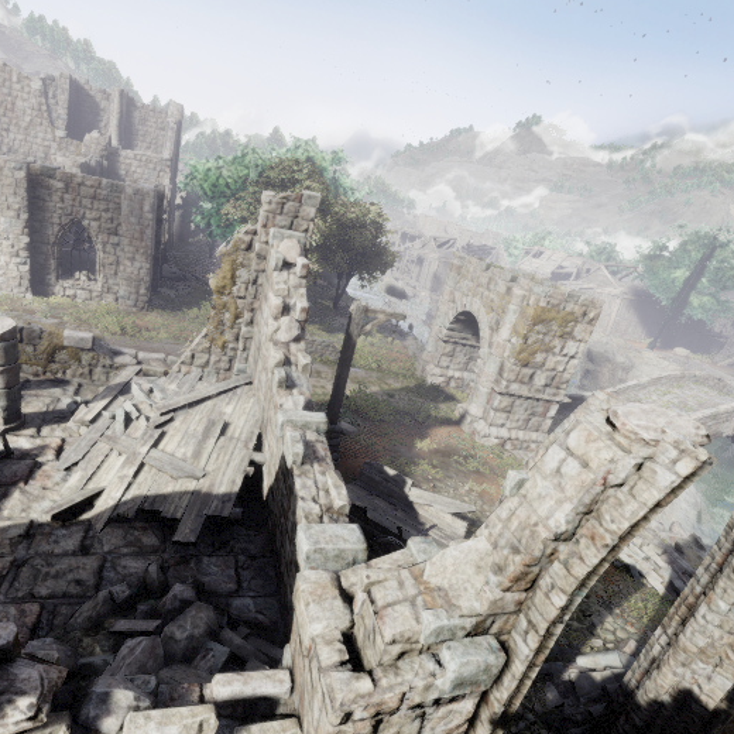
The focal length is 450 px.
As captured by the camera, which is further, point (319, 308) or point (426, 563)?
point (319, 308)

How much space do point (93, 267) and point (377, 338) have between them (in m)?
18.4

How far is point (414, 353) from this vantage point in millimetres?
26127

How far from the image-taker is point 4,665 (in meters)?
3.26

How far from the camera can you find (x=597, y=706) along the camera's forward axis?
23.1ft

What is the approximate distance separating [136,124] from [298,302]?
45.2m

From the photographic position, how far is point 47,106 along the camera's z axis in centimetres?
3357

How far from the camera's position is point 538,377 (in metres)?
16.6

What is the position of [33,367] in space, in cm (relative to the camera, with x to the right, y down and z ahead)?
(-844, 1, 1099)

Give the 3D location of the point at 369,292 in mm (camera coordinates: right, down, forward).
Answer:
(150, -11290, 69271)

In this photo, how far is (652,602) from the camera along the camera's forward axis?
10211mm

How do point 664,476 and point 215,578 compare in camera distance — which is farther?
point 215,578

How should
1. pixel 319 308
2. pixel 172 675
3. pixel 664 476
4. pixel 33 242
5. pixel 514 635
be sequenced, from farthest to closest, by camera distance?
1. pixel 319 308
2. pixel 33 242
3. pixel 172 675
4. pixel 514 635
5. pixel 664 476

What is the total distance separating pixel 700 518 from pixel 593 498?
2043 cm

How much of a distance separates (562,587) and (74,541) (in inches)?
277

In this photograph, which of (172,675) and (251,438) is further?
(251,438)

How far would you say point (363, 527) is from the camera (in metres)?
9.57

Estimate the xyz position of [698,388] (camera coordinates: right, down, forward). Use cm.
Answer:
(1838, 123, 2610)

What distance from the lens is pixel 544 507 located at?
12.0ft

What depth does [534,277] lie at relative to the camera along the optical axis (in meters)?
19.5

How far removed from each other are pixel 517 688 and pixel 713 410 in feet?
79.1

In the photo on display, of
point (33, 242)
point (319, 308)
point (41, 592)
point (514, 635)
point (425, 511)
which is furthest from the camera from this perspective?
point (319, 308)

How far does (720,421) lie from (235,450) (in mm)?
24372
